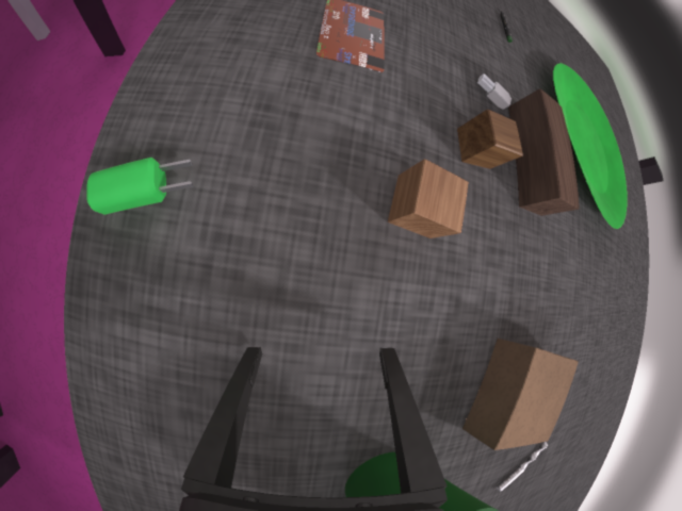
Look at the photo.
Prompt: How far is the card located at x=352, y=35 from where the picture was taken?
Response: 0.175m.

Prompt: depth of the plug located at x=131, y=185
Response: 0.109m.

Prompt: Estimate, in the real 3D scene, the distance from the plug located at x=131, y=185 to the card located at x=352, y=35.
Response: They're about 0.195m apart.

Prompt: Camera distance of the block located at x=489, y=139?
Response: Roughly 0.163m from the viewpoint.

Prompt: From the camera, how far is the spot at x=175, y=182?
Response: 0.139m.

